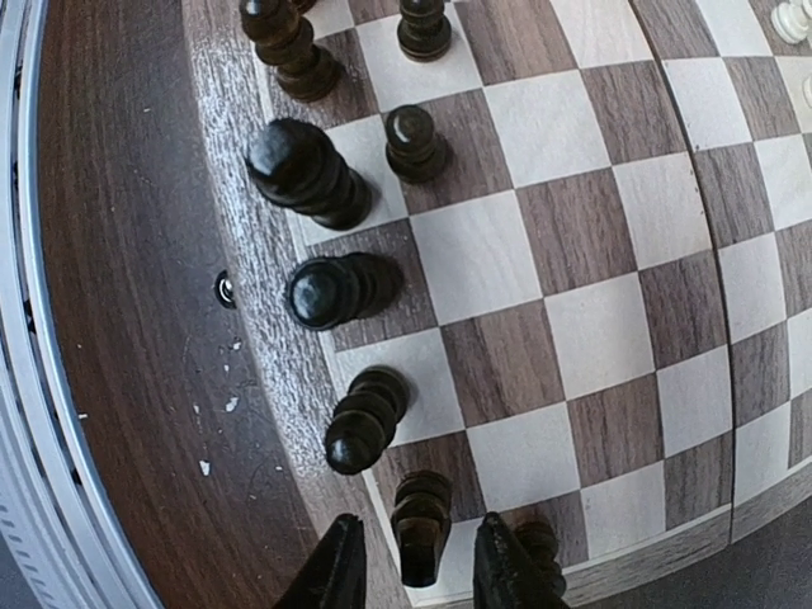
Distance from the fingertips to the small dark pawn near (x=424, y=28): 4.9in.
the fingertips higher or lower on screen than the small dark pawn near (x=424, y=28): Lower.
